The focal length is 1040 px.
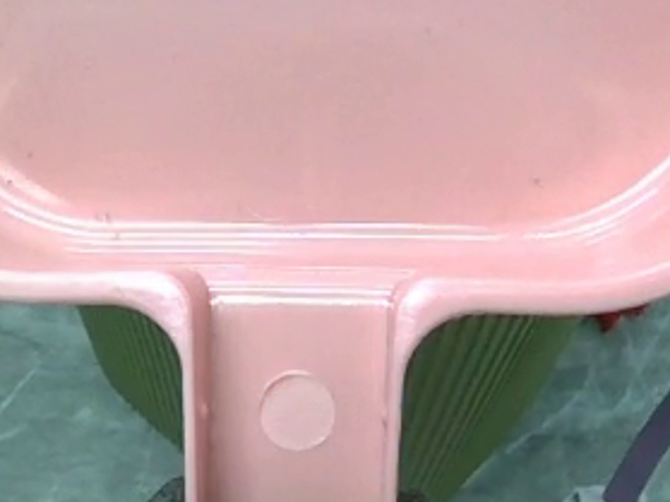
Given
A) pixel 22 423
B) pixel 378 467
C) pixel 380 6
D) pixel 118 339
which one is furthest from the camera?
pixel 22 423

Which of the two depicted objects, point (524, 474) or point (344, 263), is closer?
point (344, 263)

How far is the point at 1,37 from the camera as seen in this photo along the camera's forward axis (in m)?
0.149

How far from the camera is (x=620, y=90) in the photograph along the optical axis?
0.147m

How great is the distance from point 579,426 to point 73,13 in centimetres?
39.8

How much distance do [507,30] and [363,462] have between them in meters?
0.064

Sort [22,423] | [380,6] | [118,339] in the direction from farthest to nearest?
[22,423], [118,339], [380,6]

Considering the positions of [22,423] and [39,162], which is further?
[22,423]

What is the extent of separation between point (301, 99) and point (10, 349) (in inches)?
15.36

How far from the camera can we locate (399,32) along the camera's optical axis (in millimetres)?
148

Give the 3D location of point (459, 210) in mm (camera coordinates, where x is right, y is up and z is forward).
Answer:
(18, 5, 149)

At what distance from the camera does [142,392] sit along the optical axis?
0.456m

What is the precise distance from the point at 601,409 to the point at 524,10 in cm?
38.5

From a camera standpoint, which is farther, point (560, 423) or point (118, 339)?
point (560, 423)

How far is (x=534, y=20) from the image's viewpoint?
147 millimetres

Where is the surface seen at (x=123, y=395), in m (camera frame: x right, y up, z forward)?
(-0.098, -0.067, 0.478)

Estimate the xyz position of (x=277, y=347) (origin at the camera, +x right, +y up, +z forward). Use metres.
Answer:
(-0.007, -0.011, 0.122)

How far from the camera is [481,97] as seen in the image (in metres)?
0.148

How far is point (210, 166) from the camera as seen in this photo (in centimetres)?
14.9

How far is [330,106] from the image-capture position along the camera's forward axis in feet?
0.486

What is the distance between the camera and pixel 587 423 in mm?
497

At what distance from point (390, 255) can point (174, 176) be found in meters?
0.033

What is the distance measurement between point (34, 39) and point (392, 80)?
0.050 m
